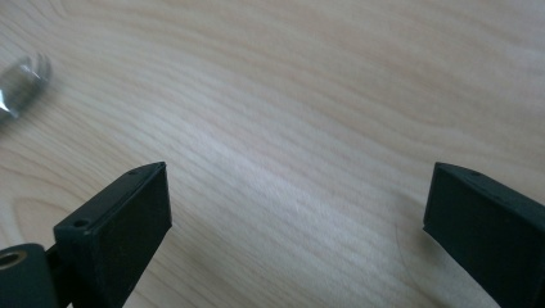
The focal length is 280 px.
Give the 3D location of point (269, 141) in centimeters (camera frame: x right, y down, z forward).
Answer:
(-0.1, -0.5, 12.6)

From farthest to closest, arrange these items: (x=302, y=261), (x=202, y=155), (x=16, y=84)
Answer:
(x=16, y=84) > (x=202, y=155) > (x=302, y=261)

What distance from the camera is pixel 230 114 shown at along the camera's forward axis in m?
0.134

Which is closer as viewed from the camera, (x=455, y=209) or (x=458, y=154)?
(x=455, y=209)

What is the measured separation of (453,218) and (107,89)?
0.542ft

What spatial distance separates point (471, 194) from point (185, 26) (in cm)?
16.2

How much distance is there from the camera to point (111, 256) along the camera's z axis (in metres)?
0.061

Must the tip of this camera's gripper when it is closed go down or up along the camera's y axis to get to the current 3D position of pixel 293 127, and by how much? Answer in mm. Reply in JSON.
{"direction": "up", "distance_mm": 18}

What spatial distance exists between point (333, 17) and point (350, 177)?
9.5cm

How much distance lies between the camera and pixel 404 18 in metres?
0.150

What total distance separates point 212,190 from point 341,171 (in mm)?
55

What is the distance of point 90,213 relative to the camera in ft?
0.198

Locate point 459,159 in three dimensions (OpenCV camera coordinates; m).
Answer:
(0.077, 0.003, 0.115)

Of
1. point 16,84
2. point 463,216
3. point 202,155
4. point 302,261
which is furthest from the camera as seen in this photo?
point 16,84

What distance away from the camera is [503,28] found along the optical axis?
0.461 ft

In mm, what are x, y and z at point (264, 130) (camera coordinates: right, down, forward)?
(-4, -11, 129)

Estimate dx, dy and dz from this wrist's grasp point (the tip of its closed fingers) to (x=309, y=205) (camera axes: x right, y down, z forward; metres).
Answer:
(0.006, 0.015, 0.000)

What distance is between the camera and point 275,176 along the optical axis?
0.391 ft

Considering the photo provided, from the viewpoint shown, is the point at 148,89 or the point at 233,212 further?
the point at 148,89

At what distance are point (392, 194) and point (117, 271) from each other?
97 millimetres

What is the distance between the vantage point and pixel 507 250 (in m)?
0.063

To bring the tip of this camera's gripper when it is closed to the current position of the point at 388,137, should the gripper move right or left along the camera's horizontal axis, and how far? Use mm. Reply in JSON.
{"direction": "right", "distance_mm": 42}

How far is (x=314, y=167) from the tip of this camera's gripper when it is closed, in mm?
11

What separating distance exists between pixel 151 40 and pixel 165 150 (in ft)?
0.244

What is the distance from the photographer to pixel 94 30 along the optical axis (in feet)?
0.557

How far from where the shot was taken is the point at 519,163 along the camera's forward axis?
112 mm

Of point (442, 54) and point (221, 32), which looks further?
point (221, 32)
